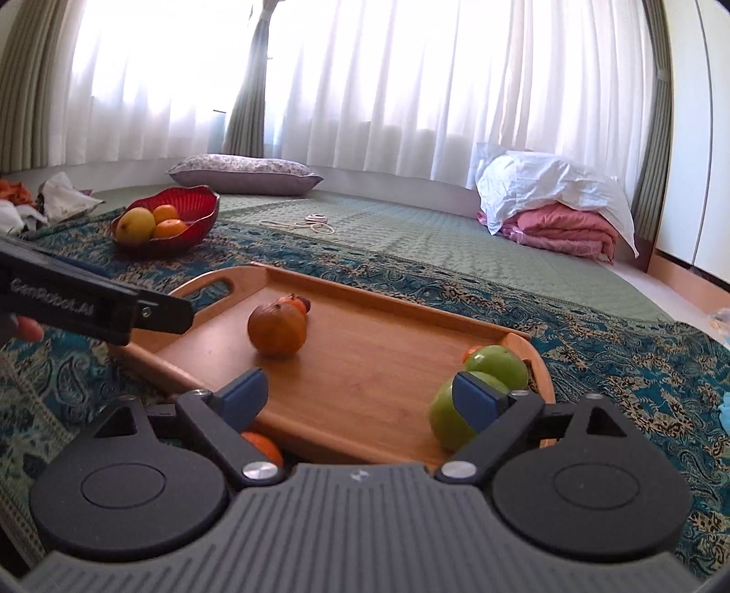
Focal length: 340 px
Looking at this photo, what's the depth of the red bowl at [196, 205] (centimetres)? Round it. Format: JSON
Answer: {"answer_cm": 61}
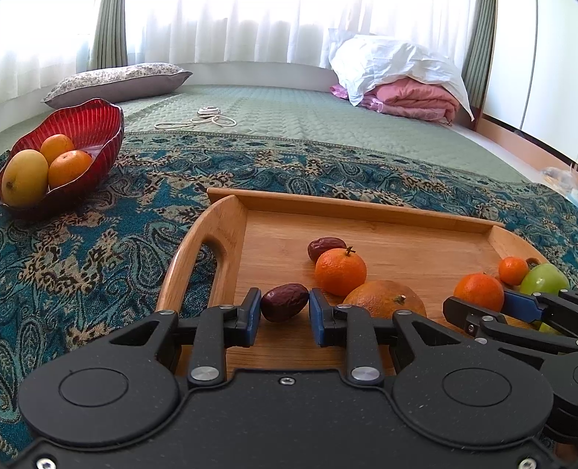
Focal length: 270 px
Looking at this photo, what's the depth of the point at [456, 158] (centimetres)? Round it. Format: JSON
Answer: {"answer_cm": 63}
